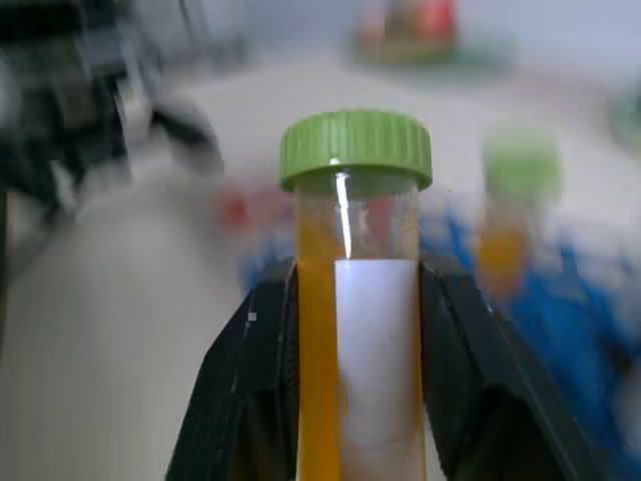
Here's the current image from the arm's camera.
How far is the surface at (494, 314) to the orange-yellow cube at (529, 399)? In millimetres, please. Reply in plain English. I can't see the orange-yellow cube here.
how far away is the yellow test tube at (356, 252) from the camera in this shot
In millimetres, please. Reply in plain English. From the viewpoint of this photo, the yellow test tube at (356, 252) is 79 mm away.
